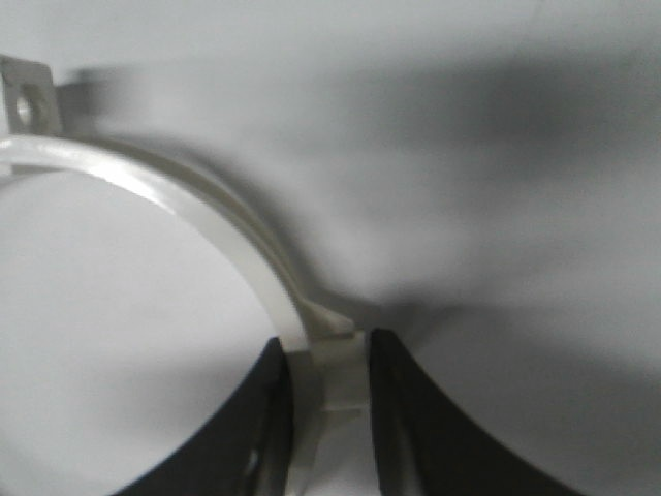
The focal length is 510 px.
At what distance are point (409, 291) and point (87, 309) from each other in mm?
85

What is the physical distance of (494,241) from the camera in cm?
12.3

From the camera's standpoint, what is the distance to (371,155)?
12.3 centimetres

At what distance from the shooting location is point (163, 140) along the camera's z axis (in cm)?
12.7

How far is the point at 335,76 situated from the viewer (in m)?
0.12

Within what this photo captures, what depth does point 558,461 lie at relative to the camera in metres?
0.13

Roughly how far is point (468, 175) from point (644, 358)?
62 millimetres

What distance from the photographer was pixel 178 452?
0.07 meters

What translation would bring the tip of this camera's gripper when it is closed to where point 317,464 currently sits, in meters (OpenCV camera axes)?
(-0.006, 0.028, 0.019)

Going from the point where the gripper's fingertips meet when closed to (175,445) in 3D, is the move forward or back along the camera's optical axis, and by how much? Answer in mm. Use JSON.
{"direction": "forward", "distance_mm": 22}

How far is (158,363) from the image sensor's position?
0.14 metres

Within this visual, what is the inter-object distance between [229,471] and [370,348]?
0.171 ft

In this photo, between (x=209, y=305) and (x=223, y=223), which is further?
(x=209, y=305)

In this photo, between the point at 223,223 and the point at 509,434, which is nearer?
the point at 223,223

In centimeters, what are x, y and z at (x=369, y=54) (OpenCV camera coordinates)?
(1.0, -4.2, 11.9)

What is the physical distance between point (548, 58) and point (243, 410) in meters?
0.10

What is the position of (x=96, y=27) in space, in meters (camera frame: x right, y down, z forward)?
(-0.056, -0.050, 0.124)

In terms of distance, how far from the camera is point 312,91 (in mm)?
122

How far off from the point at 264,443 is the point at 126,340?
0.253 ft

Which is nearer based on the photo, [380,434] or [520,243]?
[380,434]

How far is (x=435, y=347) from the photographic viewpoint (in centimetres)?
12.9

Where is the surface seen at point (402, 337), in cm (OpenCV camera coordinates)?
(1.9, 2.6, 12.9)

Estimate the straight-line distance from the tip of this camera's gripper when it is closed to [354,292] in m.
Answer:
0.02

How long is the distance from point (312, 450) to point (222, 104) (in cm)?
8.3

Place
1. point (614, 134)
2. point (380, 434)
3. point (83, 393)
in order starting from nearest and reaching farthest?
point (380, 434), point (614, 134), point (83, 393)

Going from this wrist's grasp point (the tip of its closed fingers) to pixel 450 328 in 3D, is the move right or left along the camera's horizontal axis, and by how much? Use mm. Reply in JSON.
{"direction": "right", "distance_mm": 28}

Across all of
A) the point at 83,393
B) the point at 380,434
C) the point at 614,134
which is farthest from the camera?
the point at 83,393
